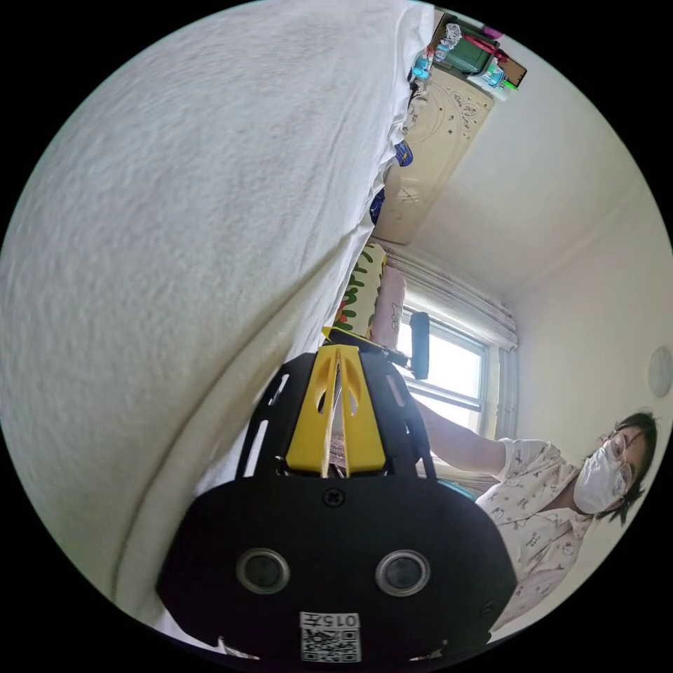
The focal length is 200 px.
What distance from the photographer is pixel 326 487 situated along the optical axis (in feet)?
0.157

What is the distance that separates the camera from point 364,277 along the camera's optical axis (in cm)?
105.8

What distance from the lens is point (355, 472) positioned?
0.199ft

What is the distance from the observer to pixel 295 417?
0.076 m

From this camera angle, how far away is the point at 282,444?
6.6cm

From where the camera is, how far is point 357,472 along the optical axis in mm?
60

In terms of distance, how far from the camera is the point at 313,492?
4.7 centimetres

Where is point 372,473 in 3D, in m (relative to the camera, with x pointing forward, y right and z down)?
(0.060, 0.012, 0.045)

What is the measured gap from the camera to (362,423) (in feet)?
0.245

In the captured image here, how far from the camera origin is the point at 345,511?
42 mm
